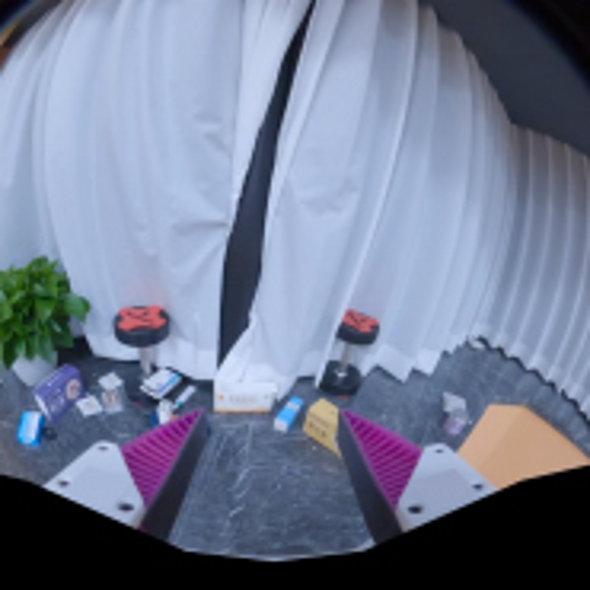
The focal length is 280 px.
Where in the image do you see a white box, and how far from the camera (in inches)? (164, 384), 28 in
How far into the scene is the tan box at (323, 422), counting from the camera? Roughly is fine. 27 in
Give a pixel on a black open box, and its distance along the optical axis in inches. not in the image
